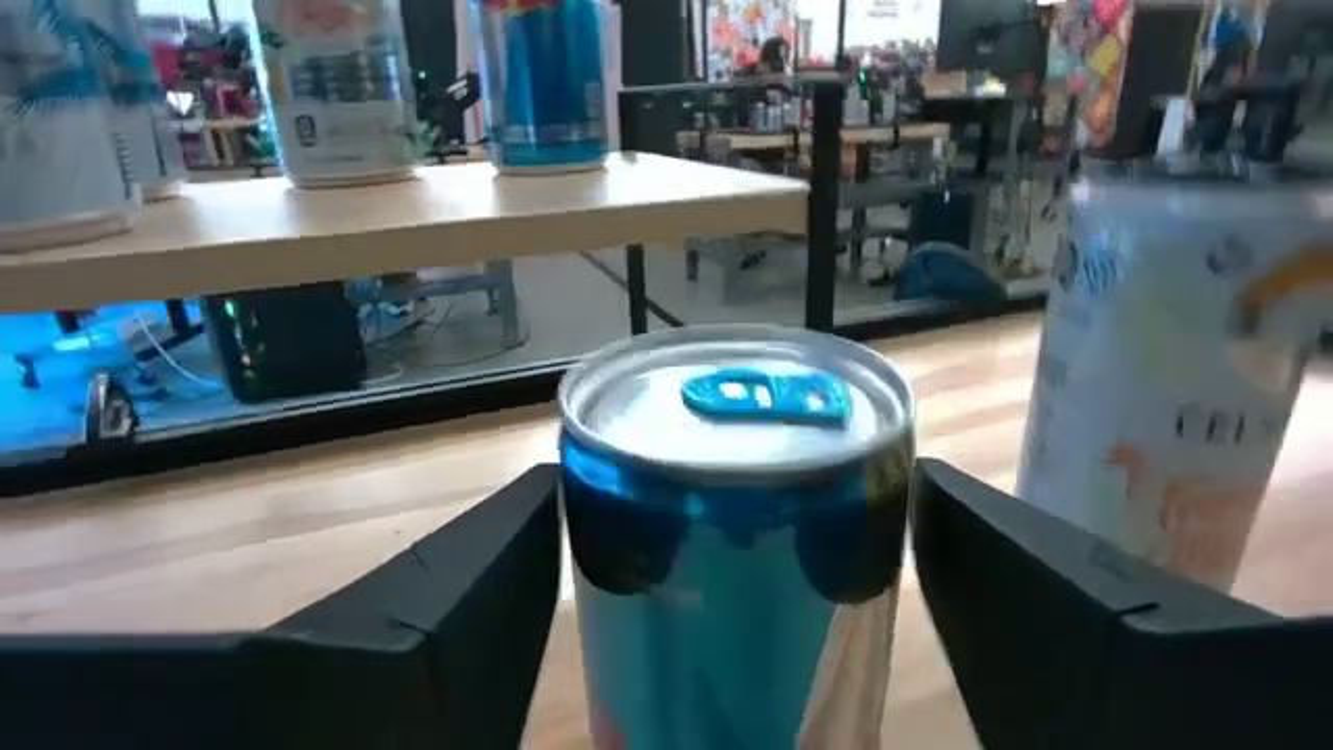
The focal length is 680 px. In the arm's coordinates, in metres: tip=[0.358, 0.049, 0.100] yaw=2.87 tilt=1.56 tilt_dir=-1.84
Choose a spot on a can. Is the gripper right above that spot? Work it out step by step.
Can: at (734, 521)
Spot straight below the gripper: (732, 498)
Offset right in the image ≈ -0.003 m
Offset up in the image ≈ -0.027 m
Image right, in the arm's axes = (cos(yaw), sin(yaw)) = (cos(2.87), sin(2.87)) = (-0.963, 0.268)
Image up, in the arm's axes = (-sin(yaw), cos(yaw)) = (-0.268, -0.963)
Move = offset right × image right + offset up × image up = -0.003 × (-0.963, 0.268) + (-0.027) × (-0.268, -0.963) = (0.010, 0.025) m
New position = tip + move = (0.358, 0.049) + (0.010, 0.025) = (0.368, 0.074) m
Distance to move = √(0.010² + 0.025²) = 0.027 m
Lined up (within 0.02 m)? 0.027 ≥ 0.02, so no
